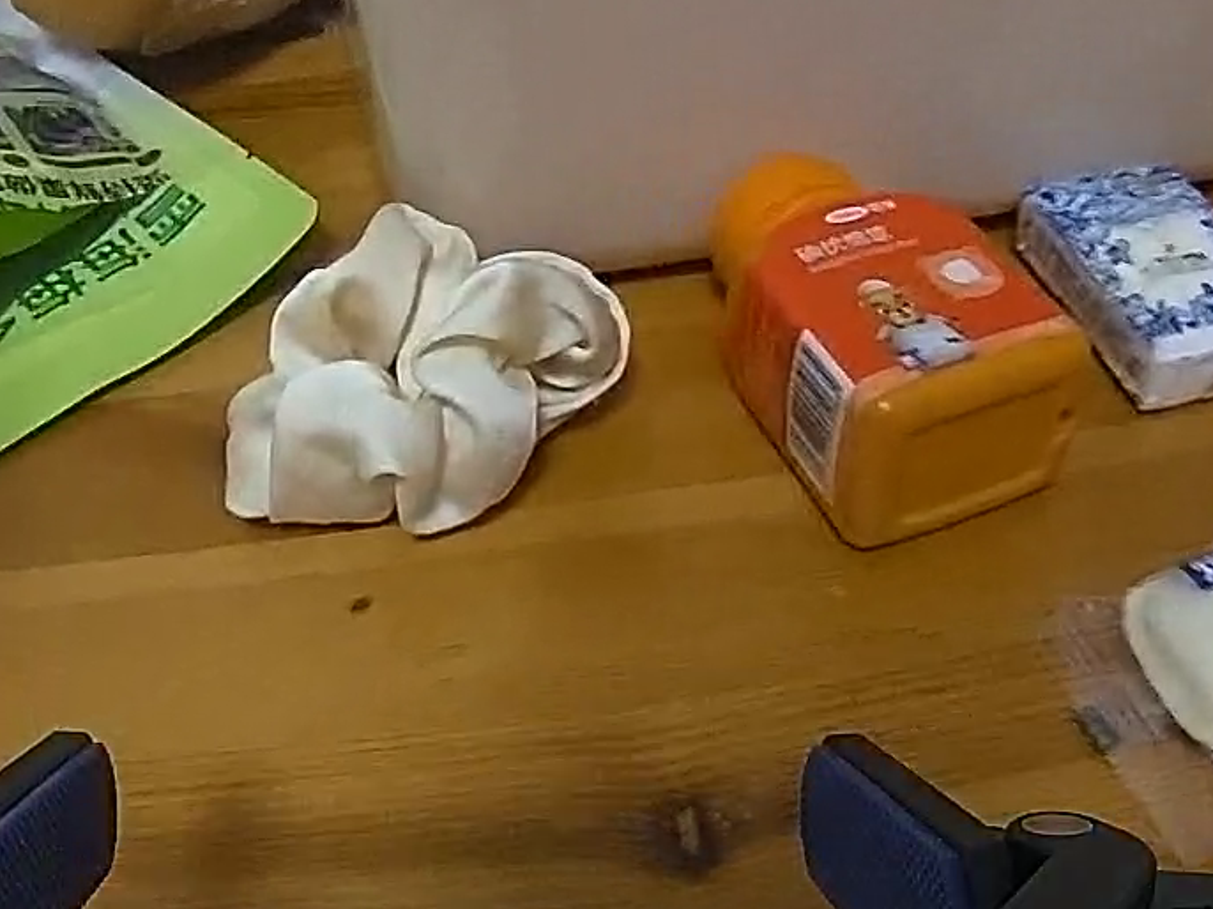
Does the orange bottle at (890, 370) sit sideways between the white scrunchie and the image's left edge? No
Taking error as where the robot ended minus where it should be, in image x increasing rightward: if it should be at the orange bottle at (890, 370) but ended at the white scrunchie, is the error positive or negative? Negative
